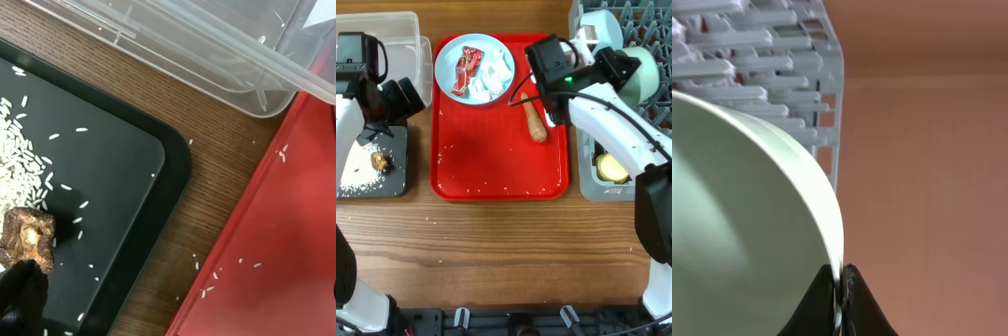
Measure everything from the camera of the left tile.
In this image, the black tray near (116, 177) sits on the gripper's left.
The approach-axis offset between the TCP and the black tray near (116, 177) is 11 cm.
